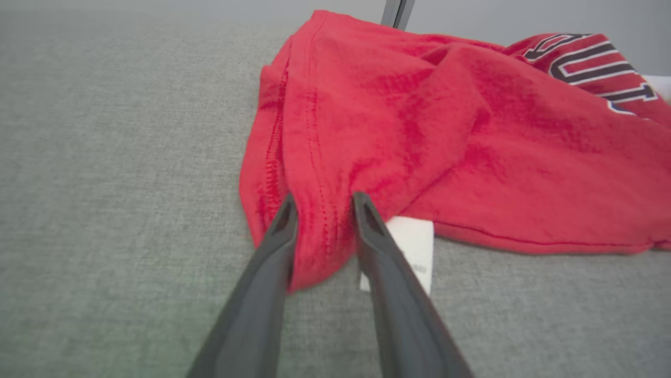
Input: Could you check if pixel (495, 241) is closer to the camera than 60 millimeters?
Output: Nope
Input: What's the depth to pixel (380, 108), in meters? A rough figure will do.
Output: Approximately 0.16 meters
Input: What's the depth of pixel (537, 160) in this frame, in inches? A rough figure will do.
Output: Approximately 5 inches
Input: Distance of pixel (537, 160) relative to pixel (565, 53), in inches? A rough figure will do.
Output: Approximately 4 inches
